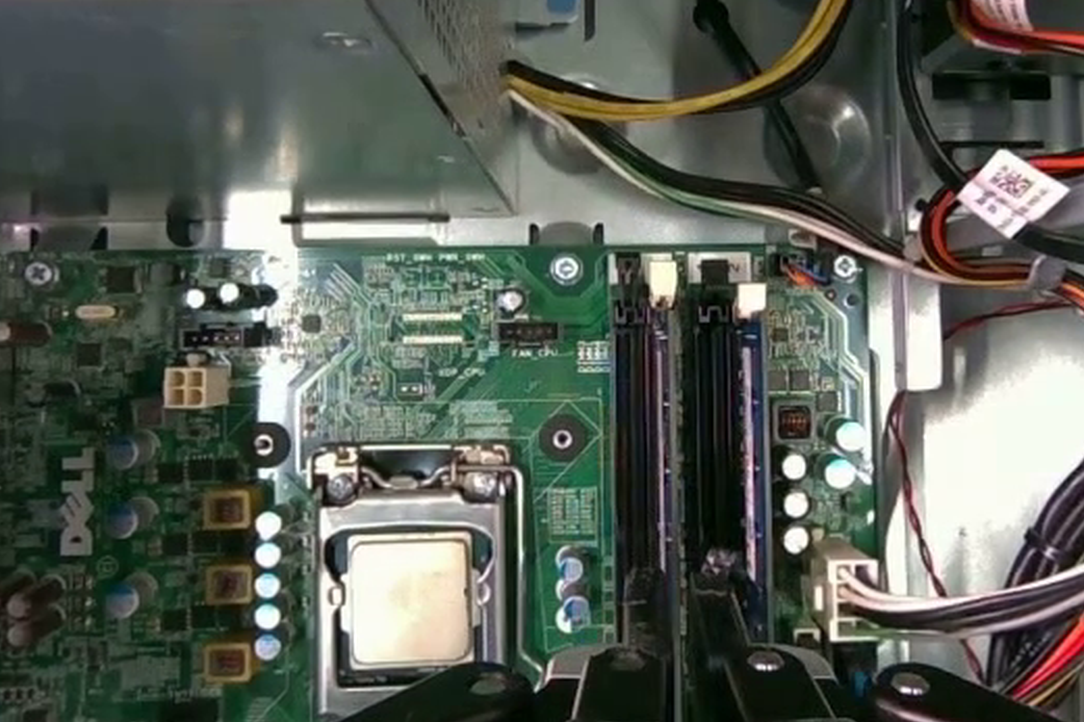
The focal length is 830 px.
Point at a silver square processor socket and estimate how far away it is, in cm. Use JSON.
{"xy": [406, 616], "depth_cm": 20.1}
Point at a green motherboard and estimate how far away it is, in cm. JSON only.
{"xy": [175, 413], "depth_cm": 20.5}
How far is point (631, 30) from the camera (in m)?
0.228
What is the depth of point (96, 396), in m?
0.206
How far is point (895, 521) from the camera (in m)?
0.221
